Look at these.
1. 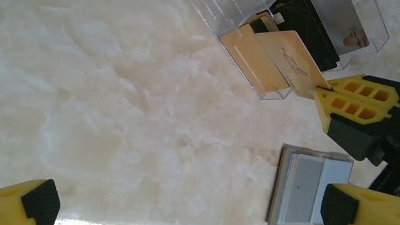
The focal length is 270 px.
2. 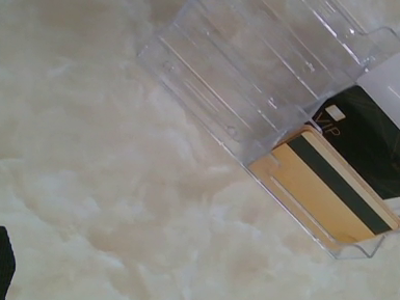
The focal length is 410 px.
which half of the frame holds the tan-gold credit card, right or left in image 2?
Right.
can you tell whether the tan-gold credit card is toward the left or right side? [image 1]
Right.
